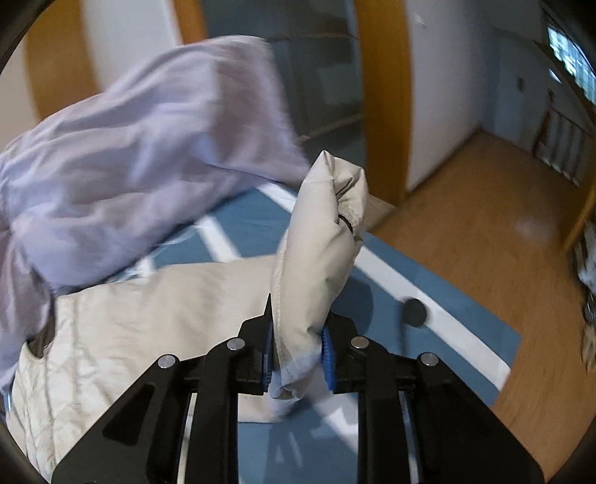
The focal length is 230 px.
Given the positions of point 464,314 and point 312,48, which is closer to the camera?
point 464,314

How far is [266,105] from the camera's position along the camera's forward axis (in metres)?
0.39

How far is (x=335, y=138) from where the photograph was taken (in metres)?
1.15

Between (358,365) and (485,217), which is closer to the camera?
(358,365)

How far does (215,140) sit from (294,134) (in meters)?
0.19

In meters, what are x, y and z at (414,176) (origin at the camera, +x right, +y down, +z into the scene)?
(0.755, -0.416, 1.313)

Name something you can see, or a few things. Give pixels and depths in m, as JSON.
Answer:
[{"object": "blue-and-white striped bedcover", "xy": [409, 286], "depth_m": 0.193}, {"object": "lilac pillow", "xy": [141, 148], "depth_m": 0.276}]

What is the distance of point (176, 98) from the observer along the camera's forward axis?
27.2 cm

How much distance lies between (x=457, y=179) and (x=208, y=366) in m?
1.95

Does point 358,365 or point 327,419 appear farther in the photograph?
point 327,419

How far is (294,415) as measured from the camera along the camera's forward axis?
13.4 centimetres

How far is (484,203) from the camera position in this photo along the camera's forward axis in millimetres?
1208

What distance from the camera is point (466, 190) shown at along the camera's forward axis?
4.346 feet

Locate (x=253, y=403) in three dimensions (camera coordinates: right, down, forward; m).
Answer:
(-0.031, 0.116, 0.131)

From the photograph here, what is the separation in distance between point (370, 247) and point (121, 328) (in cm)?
27.3

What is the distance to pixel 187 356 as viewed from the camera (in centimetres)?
15.4

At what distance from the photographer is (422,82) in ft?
2.97

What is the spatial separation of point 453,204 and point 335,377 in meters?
1.59
